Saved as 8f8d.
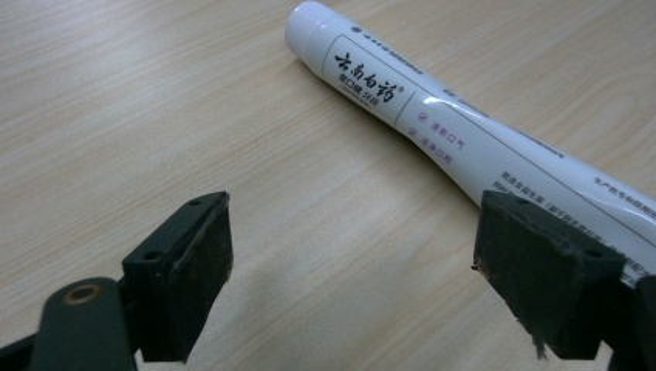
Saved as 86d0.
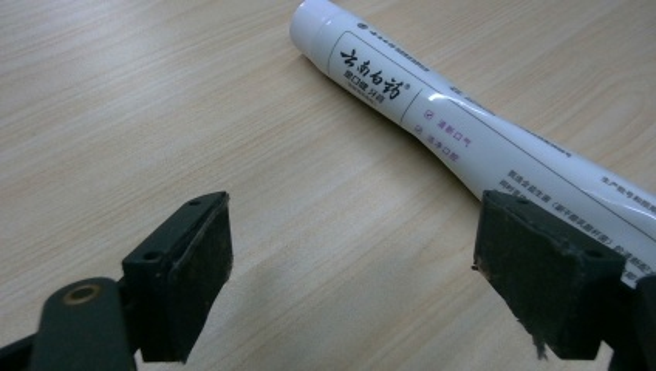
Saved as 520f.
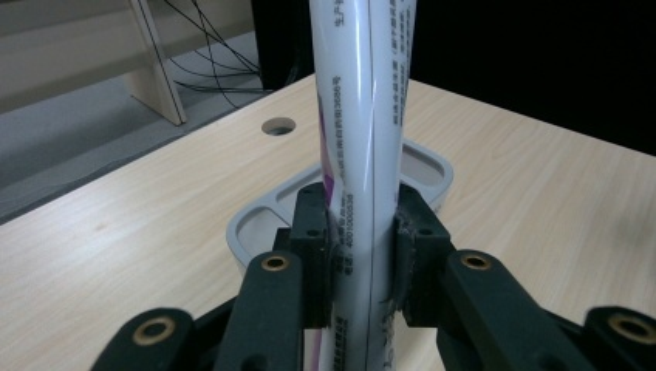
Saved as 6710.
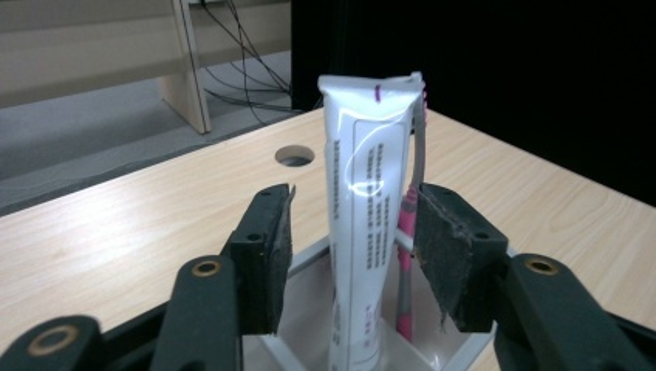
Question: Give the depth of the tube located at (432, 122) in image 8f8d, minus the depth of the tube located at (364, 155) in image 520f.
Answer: 1.9 inches

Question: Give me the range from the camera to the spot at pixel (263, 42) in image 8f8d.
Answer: 7.2 inches

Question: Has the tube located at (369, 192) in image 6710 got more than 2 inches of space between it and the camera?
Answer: yes

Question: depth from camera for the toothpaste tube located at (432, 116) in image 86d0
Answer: 5.0 inches

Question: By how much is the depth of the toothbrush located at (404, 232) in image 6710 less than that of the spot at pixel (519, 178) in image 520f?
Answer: 8.7 inches

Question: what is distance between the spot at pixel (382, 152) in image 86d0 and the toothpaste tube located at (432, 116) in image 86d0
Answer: 1.1 inches

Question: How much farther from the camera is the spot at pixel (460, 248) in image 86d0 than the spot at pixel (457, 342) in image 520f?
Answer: 2.4 inches

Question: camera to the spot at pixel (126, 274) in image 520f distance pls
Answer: 11.9 inches

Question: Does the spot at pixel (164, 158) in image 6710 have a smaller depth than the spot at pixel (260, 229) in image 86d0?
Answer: no

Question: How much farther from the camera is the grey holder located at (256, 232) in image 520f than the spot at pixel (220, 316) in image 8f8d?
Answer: 3.4 inches

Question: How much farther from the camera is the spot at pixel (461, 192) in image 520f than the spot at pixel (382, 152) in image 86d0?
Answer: 8.9 inches

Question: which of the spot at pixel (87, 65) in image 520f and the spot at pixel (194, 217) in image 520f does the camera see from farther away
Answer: the spot at pixel (87, 65) in image 520f

